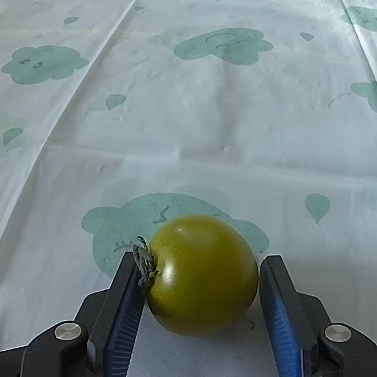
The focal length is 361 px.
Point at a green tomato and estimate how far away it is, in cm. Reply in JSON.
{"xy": [202, 278], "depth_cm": 9.6}
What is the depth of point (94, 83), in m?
0.198
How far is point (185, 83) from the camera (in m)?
0.198
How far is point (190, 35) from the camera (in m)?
0.234
